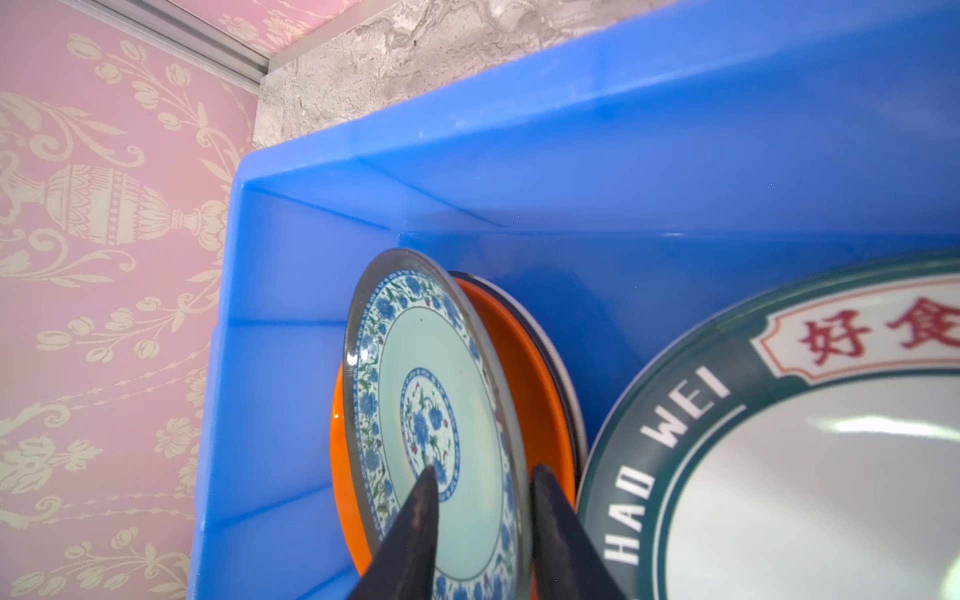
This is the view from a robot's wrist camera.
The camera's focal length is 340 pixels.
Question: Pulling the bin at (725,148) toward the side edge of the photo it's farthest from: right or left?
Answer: left

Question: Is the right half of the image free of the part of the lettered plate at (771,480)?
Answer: no

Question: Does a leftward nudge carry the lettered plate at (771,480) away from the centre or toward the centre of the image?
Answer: toward the centre

